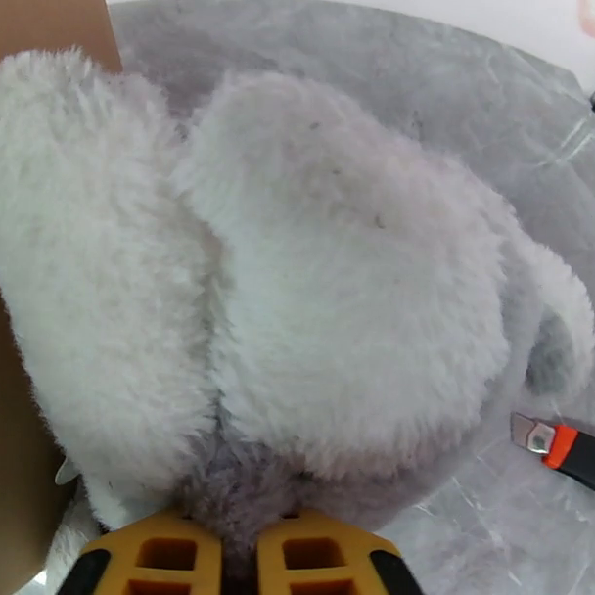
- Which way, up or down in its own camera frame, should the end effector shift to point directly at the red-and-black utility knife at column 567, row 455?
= down
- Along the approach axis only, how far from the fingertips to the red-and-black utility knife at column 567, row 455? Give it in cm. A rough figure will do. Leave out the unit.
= 6
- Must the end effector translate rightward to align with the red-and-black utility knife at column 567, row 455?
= Yes.
